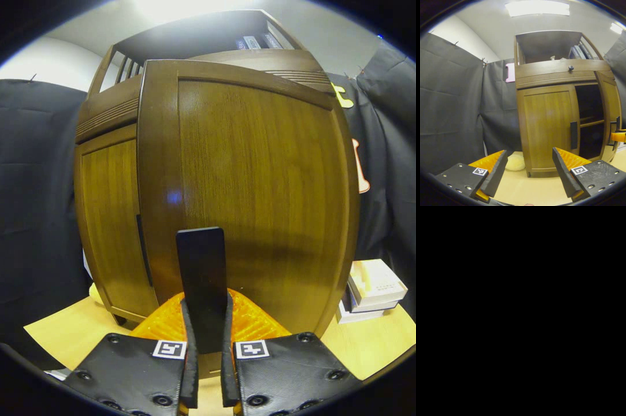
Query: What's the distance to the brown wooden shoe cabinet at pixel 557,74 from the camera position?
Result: 41.7 centimeters.
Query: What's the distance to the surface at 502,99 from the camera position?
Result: 100.5 centimeters.
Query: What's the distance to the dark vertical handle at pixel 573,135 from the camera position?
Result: 34.7 centimeters.
